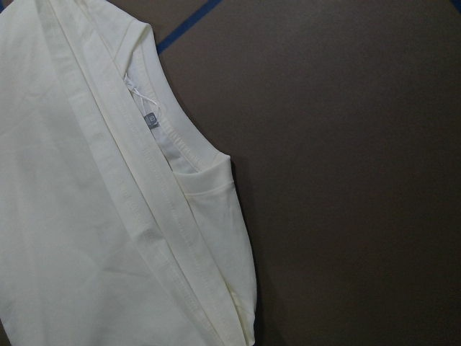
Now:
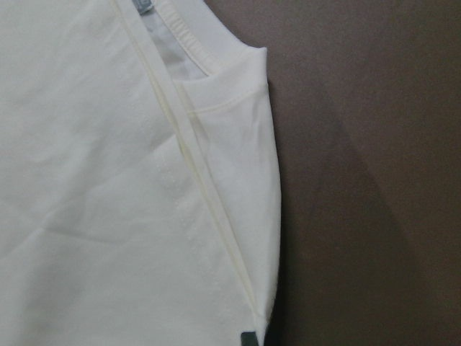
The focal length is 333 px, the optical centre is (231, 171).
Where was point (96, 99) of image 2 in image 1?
[127, 184]
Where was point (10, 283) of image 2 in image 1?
[83, 302]
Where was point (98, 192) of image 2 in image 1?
[131, 245]
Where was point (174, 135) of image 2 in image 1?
[175, 209]
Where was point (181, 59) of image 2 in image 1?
[177, 157]
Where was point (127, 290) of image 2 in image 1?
[152, 309]
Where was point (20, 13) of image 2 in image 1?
[77, 125]
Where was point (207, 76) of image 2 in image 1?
[195, 171]
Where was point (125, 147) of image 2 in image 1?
[146, 216]
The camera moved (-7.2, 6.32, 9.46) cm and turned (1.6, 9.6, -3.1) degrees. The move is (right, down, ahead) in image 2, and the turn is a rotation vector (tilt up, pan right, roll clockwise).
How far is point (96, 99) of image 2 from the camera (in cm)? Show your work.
Match in image 1: (127, 184)
Lens distortion: small
With the camera's turn undone = (127, 184) rotated by (-1.6, -9.6, 3.1) degrees = (61, 187)
Disparity in y = 187 - 99 = 88 px
Pixels from centre = 187 - 171 = 16 px
Depth = (focal length · move down - pixels from centre · move ahead) / disparity = (333 · 6.32 - 16 · 9.46) / 88 = (2104.56 - 151.36) / 88 = 1953.2 / 88 = 22.2 cm
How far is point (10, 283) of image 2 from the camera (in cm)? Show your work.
Match in image 1: (83, 302)
Lens distortion: small
With the camera's turn undone = (83, 302) rotated by (-1.6, -9.6, 3.1) degrees = (-1, 316)
Disparity in y = 316 - 283 = 33 px
Pixels from centre = 316 - 171 = 145 px
Depth = (focal length · move down - pixels from centre · move ahead) / disparity = (333 · 6.32 - 145 · 9.46) / 33 = (2104.56 - 1371.7) / 33 = 732.86 / 33 = 22.2 cm
